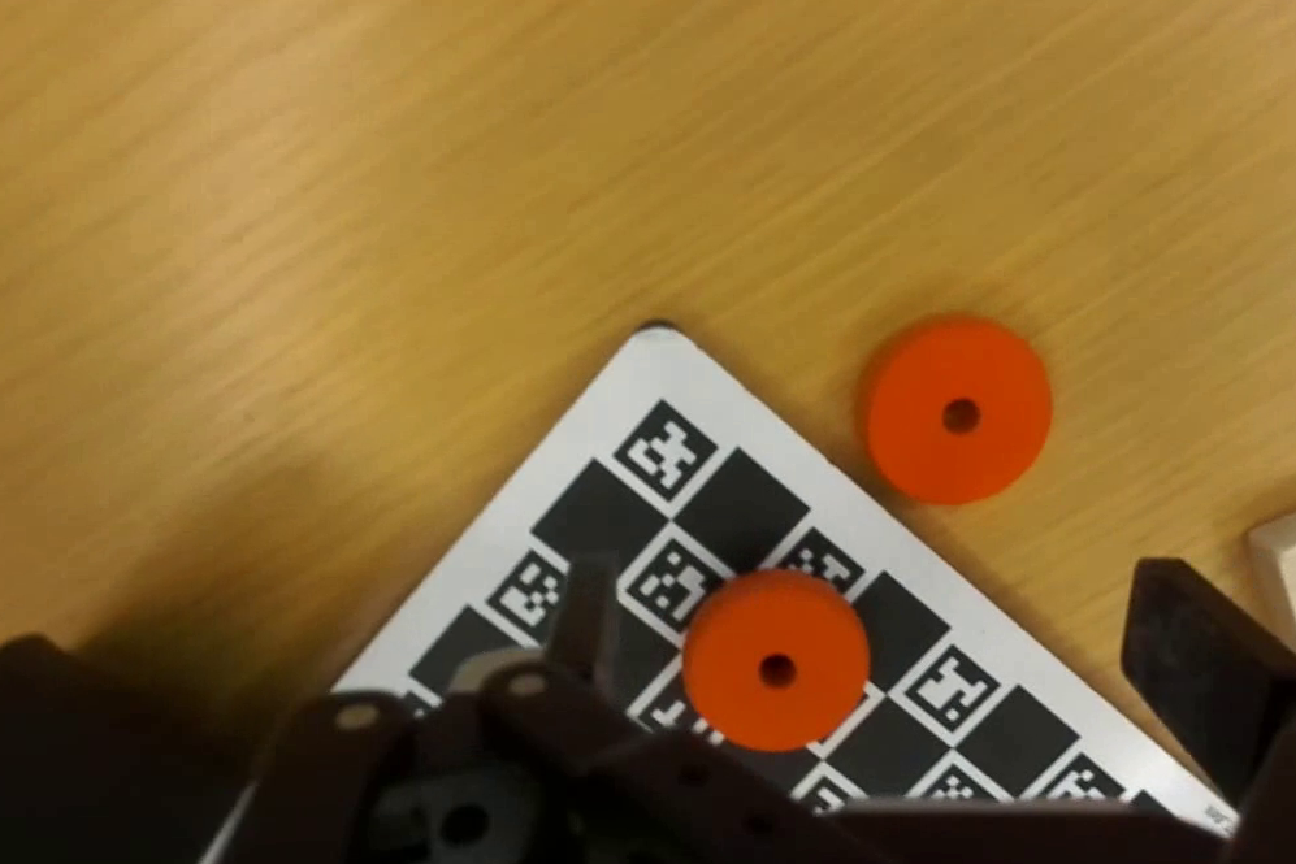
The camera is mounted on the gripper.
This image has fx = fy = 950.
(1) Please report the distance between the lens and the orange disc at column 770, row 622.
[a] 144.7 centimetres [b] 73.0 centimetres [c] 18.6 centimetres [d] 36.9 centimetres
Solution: c
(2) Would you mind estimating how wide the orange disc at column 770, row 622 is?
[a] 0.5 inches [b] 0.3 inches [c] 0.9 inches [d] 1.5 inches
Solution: d
